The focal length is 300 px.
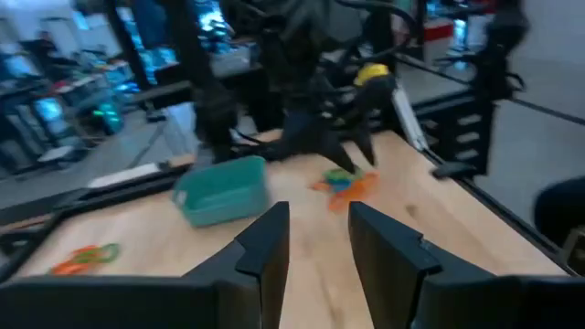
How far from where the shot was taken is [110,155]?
3.582 metres

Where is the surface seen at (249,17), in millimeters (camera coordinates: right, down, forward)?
(-52, -168, 331)

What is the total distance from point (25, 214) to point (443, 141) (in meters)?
3.521

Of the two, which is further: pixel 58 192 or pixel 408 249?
pixel 58 192

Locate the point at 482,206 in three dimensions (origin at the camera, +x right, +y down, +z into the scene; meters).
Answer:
(0.242, 0.051, 0.380)

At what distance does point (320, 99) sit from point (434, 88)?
10.033 ft

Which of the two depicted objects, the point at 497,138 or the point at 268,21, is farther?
the point at 497,138

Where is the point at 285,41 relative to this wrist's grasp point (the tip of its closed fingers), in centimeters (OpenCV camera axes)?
(-2.0, -15.6, 21.2)

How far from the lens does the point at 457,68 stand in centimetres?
337.2

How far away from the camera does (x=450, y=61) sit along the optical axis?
11.582ft

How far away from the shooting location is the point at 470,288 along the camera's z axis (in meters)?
0.046

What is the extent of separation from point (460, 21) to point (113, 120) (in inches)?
186.15

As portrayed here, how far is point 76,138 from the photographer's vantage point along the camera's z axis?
3889 mm

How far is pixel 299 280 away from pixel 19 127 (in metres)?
4.636

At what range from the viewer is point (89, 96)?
4044 mm

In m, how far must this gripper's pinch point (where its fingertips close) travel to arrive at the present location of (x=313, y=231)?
0.313

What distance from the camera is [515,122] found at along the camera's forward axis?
2062 mm

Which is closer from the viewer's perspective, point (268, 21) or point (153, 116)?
point (268, 21)

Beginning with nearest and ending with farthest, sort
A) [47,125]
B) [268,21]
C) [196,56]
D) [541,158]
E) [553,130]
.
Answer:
[268,21] → [196,56] → [541,158] → [553,130] → [47,125]

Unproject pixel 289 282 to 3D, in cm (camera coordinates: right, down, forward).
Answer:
(-0.7, 13.6, 34.9)

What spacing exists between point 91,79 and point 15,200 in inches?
74.48

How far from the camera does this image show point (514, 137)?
74.73 inches

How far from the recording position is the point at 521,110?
2180 mm

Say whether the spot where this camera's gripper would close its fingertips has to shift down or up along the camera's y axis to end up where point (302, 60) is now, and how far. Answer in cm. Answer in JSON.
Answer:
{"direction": "up", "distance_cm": 14.1}

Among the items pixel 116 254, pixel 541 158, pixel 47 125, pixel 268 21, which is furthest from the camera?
pixel 47 125

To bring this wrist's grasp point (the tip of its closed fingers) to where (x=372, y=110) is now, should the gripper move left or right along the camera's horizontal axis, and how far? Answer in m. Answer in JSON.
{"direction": "right", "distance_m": 0.077}

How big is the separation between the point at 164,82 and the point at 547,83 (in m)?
2.988
